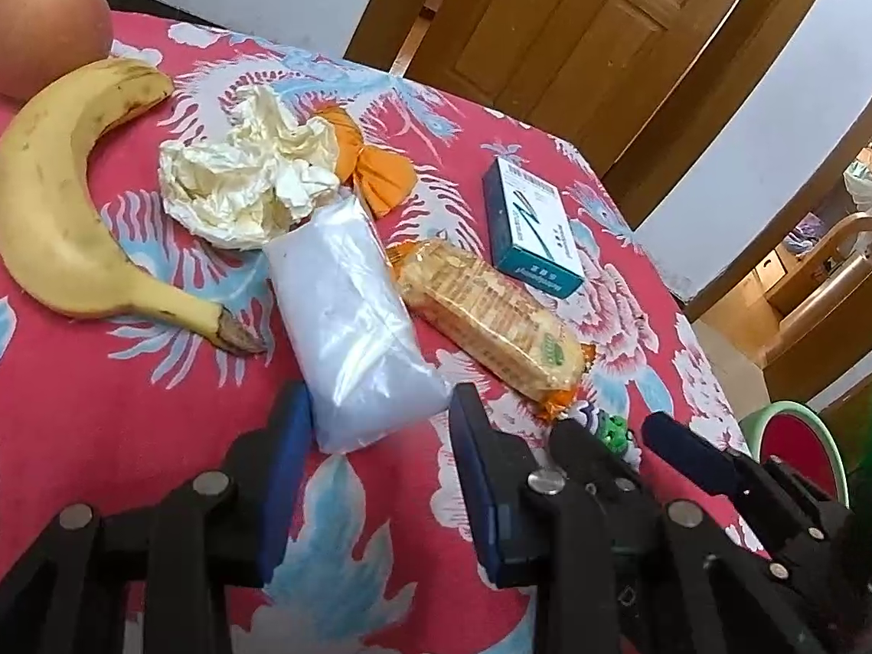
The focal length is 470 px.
Question: Tell me the distance between the camera and the shiny plastic bag at (x=371, y=380).
Answer: 122 mm

Question: Figure out the length of the shiny plastic bag at (x=371, y=380).
Answer: 63 mm

Question: how long is the thing, the biscuit packet
Answer: 95 mm

Question: From this photo, how wide is the shiny plastic bag at (x=371, y=380)?
Answer: 33 mm

Question: How long would a straight line from the biscuit packet at (x=448, y=283) to the shiny plastic bag at (x=371, y=380) be?
Answer: 75 mm

Question: What's farther from the viewpoint: the teal-and-white box or the biscuit packet?
Answer: the teal-and-white box

